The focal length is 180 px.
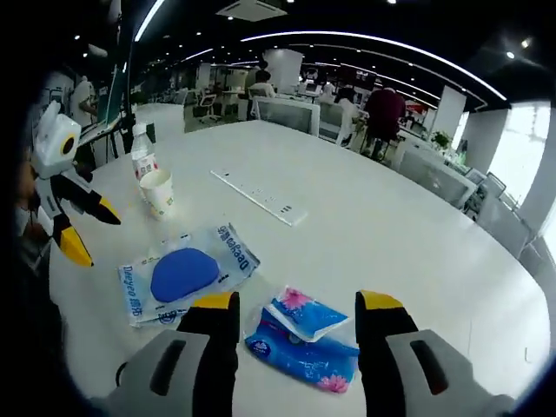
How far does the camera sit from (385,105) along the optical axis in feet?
5.84

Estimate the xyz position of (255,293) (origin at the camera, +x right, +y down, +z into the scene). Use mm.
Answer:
(-52, 116, 243)

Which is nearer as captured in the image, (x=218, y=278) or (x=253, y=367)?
(x=253, y=367)

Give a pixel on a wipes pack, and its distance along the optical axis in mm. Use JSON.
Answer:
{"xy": [187, 274], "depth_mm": 229}

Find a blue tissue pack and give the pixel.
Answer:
(304,343)

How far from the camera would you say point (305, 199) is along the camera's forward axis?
1.463 ft

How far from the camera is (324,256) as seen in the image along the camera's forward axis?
0.32 meters

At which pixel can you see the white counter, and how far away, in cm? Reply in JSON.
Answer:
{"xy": [391, 226], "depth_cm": 42.1}

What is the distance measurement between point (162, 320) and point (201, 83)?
5.40 metres

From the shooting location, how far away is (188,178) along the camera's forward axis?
44.5 centimetres

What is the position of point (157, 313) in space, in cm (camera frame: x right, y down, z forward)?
(-18.5, 13.9, 17.4)

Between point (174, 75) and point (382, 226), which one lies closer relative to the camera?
point (382, 226)

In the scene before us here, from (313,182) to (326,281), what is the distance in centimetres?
31.6

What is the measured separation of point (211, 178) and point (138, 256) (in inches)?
11.23

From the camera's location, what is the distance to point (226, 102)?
3.71m

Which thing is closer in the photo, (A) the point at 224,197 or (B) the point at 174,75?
(A) the point at 224,197

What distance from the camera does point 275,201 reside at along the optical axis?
41.9 cm

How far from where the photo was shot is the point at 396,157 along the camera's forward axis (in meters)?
0.73

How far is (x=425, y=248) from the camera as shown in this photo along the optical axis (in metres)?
0.38

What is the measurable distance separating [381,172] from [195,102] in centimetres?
468.3
